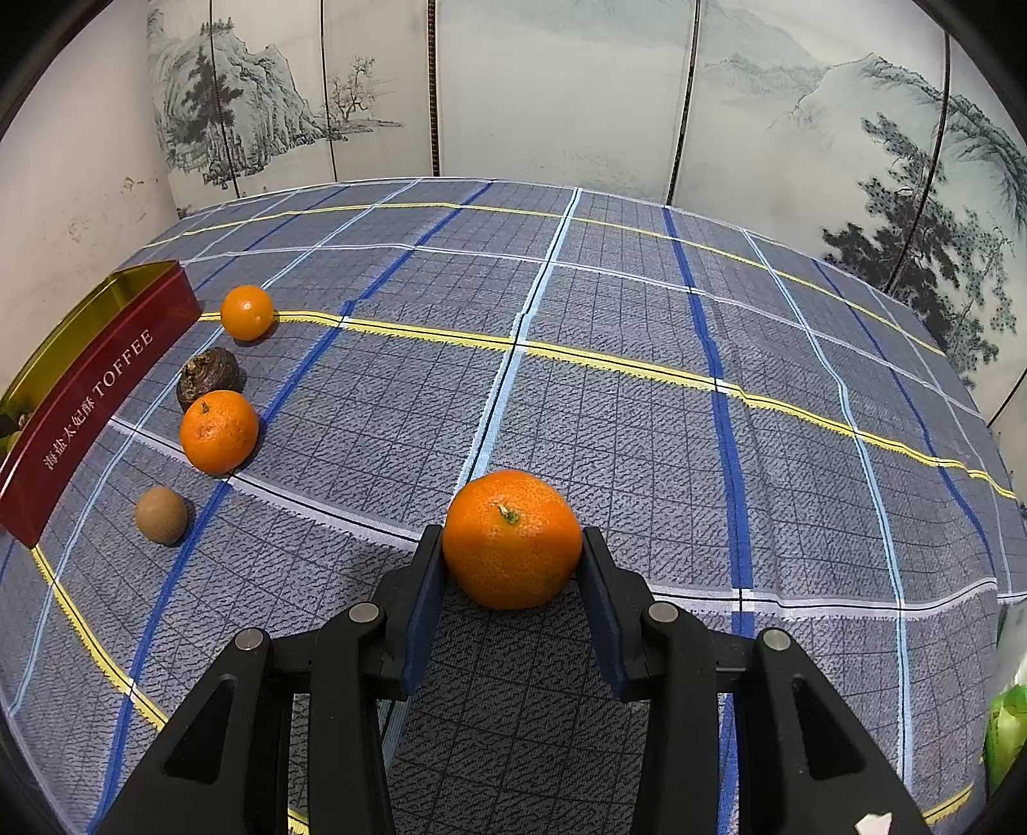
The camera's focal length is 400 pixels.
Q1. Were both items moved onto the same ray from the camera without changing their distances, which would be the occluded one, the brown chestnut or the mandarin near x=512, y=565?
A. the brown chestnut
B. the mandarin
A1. A. the brown chestnut

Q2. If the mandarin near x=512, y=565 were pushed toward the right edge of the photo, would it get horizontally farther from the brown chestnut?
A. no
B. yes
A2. B. yes

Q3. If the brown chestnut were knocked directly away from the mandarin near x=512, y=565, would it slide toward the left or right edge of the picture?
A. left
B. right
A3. A. left

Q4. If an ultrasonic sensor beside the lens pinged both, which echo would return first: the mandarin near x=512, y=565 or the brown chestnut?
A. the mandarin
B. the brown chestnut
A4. A. the mandarin

